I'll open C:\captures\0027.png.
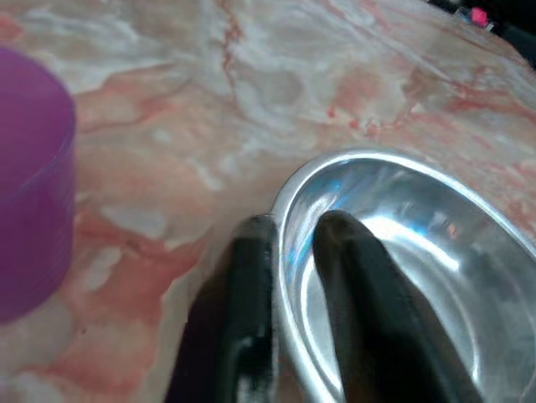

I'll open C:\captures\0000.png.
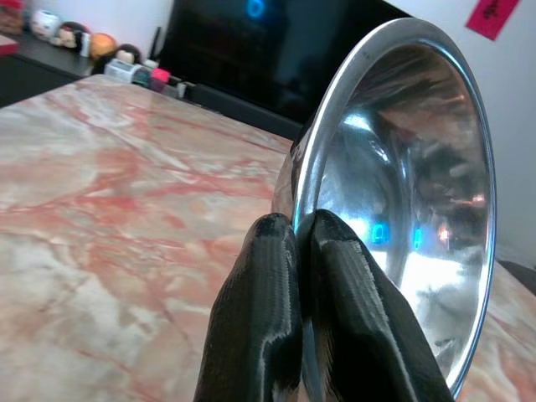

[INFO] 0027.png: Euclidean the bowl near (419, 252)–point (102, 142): 20.8 cm
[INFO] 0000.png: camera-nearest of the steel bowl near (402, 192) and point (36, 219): the steel bowl near (402, 192)
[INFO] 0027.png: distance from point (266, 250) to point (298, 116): 23.1 cm
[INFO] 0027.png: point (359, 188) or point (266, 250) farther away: point (359, 188)
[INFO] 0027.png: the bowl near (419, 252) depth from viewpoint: 21.9 cm
